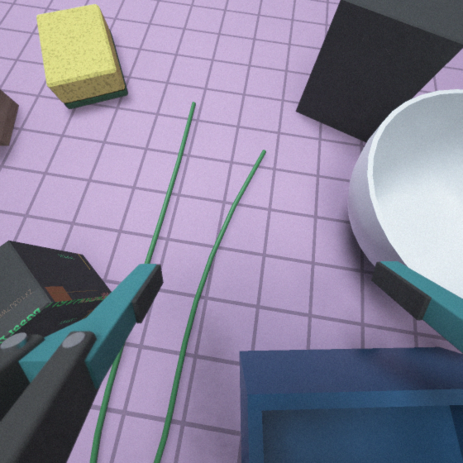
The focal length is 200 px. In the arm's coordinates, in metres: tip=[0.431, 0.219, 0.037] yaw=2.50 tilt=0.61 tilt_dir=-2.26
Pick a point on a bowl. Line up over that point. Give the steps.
Bowl: at (414, 189)
Spot straight below the gripper: (250, 276)
Error right in the picture ≈ 0.155 m
Error up in the picture ≈ 0.076 m
Picture right, in the arm's axes = (cos(yaw), sin(yaw)) = (cos(2.50), sin(2.50)) = (-0.801, 0.598)
Picture up, in the arm's axes = (-sin(yaw), cos(yaw)) = (-0.598, -0.801)
Move = error right × picture right + error up × picture up = 0.155 × (-0.801, 0.598) + 0.076 × (-0.598, -0.801) = (-0.170, 0.032) m
Goal = tip + move = (0.431, 0.219) + (-0.170, 0.032) = (0.261, 0.251) m
Length of the move = √((-0.170)² + 0.032²) = 0.173 m
Lined up to begin with (within 0.02 m)? 0.173 ≥ 0.02, so no
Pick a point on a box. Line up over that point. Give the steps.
Box: at (45, 289)
Spot straight below the gripper: (250, 276)
Error right in the picture ≈ -0.115 m
Error up in the picture ≈ -0.007 m
Picture right, in the arm's axes = (cos(yaw), sin(yaw)) = (cos(2.50), sin(2.50)) = (-0.801, 0.598)
Picture up, in the arm's axes = (-sin(yaw), cos(yaw)) = (-0.598, -0.801)
Move = error right × picture right + error up × picture up = -0.115 × (-0.801, 0.598) + (-0.007) × (-0.598, -0.801) = (0.096, -0.063) m
Goal = tip + move = (0.431, 0.219) + (0.096, -0.063) = (0.527, 0.156) m
Length of the move = √(0.096² + (-0.063)²) = 0.115 m
Lined up to begin with (within 0.02 m)? 0.115 ≥ 0.02, so no
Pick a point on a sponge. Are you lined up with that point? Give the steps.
Sponge: at (80, 56)
Spot straight below the gripper: (250, 276)
Error right in the picture ≈ -0.154 m
Error up in the picture ≈ 0.202 m
Picture right, in the arm's axes = (cos(yaw), sin(yaw)) = (cos(2.50), sin(2.50)) = (-0.801, 0.598)
Picture up, in the arm's axes = (-sin(yaw), cos(yaw)) = (-0.598, -0.801)
Move = error right × picture right + error up × picture up = -0.154 × (-0.801, 0.598) + 0.202 × (-0.598, -0.801) = (0.003, -0.254) m
Goal = tip + move = (0.431, 0.219) + (0.003, -0.254) = (0.434, -0.035) m
Length of the move = √(0.003² + (-0.254)²) = 0.254 m
Lined up (within 0.02 m)? 0.254 ≥ 0.02, so no
